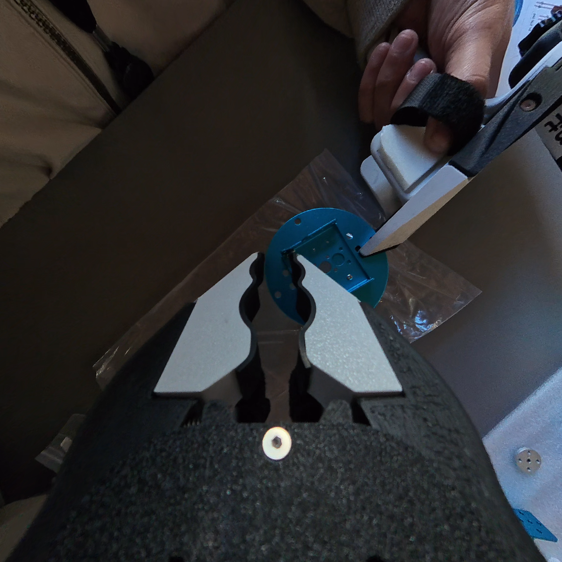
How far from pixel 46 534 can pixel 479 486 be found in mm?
81

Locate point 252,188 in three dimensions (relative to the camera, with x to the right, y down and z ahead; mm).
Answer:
(-26, -84, 213)

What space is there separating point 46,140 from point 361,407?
0.29 m

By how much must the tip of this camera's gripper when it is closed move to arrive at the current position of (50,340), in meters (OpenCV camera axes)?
(-0.213, 0.071, 0.067)

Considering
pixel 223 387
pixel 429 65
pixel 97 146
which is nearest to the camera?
pixel 223 387

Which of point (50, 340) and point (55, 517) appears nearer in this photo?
point (55, 517)

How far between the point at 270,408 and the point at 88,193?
0.26 m

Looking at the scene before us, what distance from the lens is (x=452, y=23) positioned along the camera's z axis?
13.2 cm

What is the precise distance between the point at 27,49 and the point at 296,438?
0.26 meters

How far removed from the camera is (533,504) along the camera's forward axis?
20.4 centimetres

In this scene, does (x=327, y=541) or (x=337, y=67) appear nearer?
(x=327, y=541)

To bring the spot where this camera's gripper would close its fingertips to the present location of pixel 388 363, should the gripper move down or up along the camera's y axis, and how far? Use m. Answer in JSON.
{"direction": "down", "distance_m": 0.040}

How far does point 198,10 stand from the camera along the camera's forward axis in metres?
0.20

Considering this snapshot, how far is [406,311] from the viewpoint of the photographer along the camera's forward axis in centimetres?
20.2

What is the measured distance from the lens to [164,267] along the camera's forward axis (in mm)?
216

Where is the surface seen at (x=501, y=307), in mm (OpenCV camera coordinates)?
(195, 23, 208)

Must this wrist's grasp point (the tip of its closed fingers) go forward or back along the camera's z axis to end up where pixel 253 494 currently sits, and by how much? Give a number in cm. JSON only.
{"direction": "back", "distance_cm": 11.0}

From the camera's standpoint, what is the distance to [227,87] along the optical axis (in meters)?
0.21

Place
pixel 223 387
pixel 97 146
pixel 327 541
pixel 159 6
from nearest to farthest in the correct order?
pixel 327 541 → pixel 223 387 → pixel 159 6 → pixel 97 146

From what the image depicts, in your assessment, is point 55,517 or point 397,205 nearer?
point 55,517

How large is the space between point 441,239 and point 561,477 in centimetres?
22.9

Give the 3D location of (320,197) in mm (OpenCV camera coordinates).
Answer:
(35, -75, 212)

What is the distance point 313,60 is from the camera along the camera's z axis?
210mm

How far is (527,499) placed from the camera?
204 mm

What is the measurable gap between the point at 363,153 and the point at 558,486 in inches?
13.20

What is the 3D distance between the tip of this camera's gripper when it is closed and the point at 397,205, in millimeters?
91

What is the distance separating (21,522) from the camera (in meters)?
0.22
